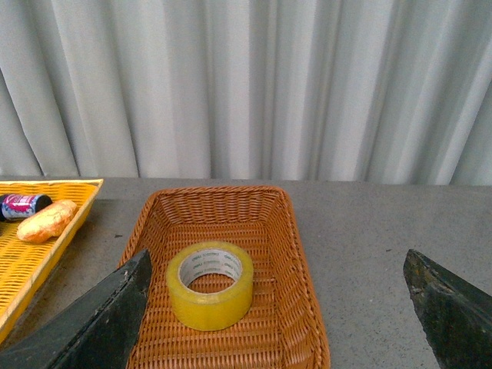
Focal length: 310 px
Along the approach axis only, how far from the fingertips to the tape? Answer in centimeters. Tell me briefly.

Approximately 16.1 cm.

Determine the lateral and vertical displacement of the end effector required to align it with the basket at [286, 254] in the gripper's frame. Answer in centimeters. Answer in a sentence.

Move the gripper 4.7 cm to the right and 22.5 cm down.

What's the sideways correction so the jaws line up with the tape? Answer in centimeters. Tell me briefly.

Approximately 4.9 cm to the left.

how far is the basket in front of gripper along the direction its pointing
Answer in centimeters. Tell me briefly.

The basket is 25.0 cm ahead.

